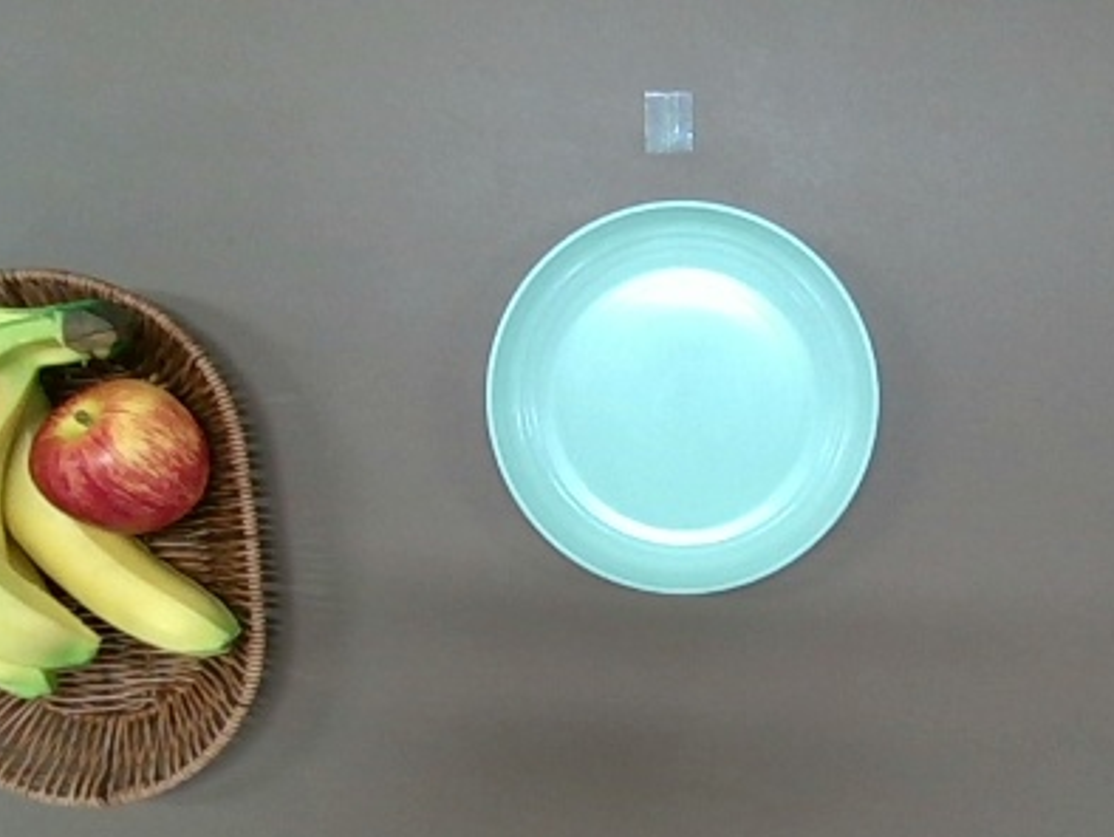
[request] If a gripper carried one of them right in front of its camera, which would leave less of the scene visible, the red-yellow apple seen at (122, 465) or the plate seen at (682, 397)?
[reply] The plate
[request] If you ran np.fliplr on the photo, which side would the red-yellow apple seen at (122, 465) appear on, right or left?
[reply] Right
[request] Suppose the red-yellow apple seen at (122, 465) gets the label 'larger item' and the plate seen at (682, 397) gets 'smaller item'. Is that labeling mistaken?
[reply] Yes
